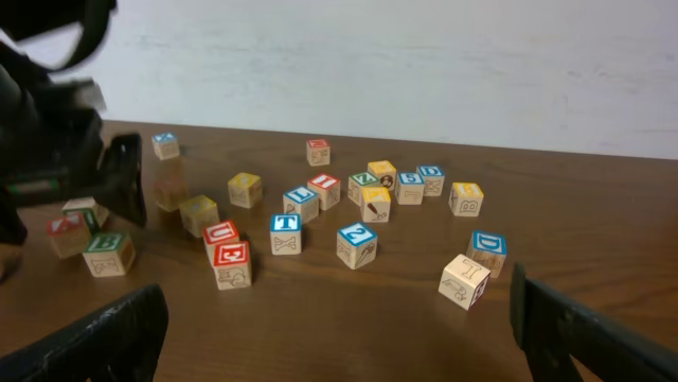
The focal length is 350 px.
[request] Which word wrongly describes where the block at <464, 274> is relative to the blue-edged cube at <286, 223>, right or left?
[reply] left
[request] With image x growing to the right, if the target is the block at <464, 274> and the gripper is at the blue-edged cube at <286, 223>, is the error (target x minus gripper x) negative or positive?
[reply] positive
